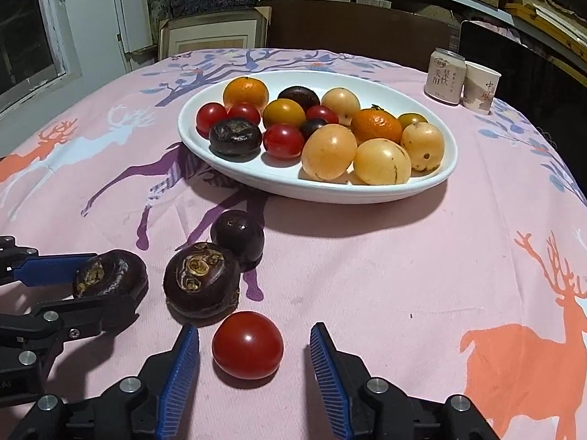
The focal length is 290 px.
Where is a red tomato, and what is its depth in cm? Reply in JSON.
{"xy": [247, 346], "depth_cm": 11.3}
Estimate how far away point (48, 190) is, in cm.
23.6
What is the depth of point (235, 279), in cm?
14.5
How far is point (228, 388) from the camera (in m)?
0.12
